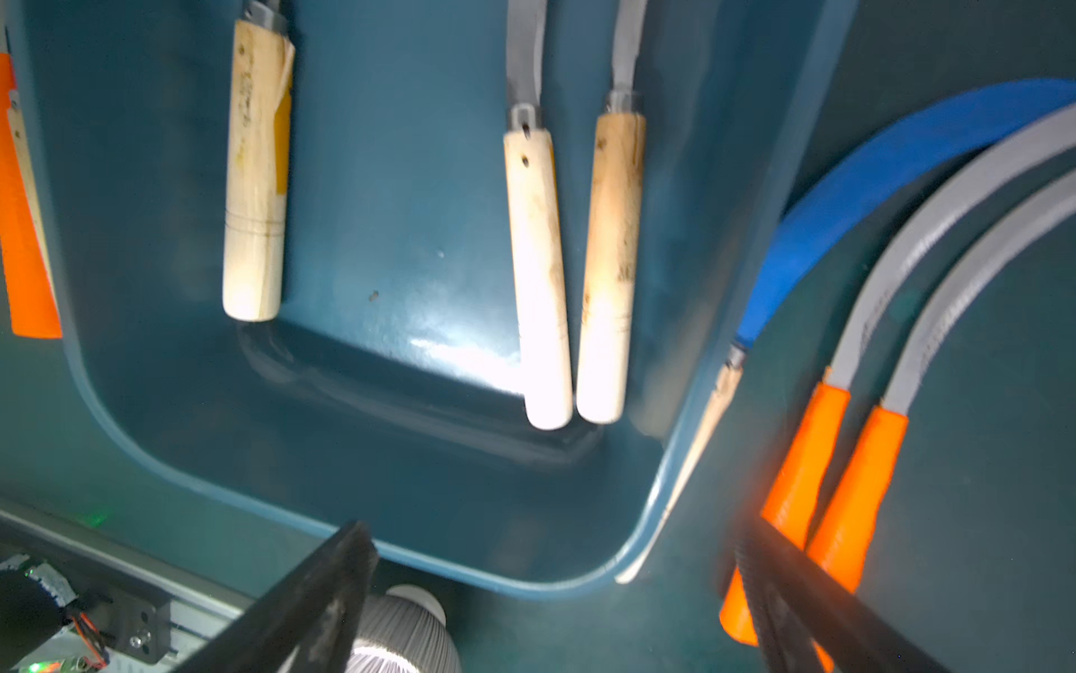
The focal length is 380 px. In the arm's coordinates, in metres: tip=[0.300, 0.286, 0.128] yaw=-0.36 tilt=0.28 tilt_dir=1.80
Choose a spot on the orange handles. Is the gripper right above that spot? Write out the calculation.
Orange handles: pixel (814, 466)
Where the gripper would land: (575, 399)
Offset right in the image ≈ 0.115 m
Offset up in the image ≈ -0.029 m
Image right, in the arm's axes = (cos(yaw), sin(yaw)) = (cos(-0.36), sin(-0.36)) = (0.936, -0.352)
Image up, in the arm's axes = (-sin(yaw), cos(yaw)) = (0.352, 0.936)
Move = offset right × image right + offset up × image up = 0.115 × (0.936, -0.352) + (-0.029) × (0.352, 0.936) = (0.097, -0.068) m
Goal = tip + move = (0.300, 0.286) + (0.097, -0.068) = (0.397, 0.218) m
Distance to move = √(0.097² + (-0.068)²) = 0.118 m
Lined up (within 0.02 m)? 0.118 ≥ 0.02, so no
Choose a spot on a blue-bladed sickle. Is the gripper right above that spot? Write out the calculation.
Blue-bladed sickle: pixel (873, 175)
Where the gripper would land: (575, 399)
Offset right in the image ≈ 0.121 m
Offset up in the image ≈ 0.095 m
Image right, in the arm's axes = (cos(yaw), sin(yaw)) = (cos(-0.36), sin(-0.36)) = (0.936, -0.352)
Image up, in the arm's axes = (-sin(yaw), cos(yaw)) = (0.352, 0.936)
Move = offset right × image right + offset up × image up = 0.121 × (0.936, -0.352) + 0.095 × (0.352, 0.936) = (0.147, 0.046) m
Goal = tip + move = (0.300, 0.286) + (0.147, 0.046) = (0.447, 0.332) m
Distance to move = √(0.147² + 0.046²) = 0.154 m
Lined up (within 0.02 m)? 0.154 ≥ 0.02, so no
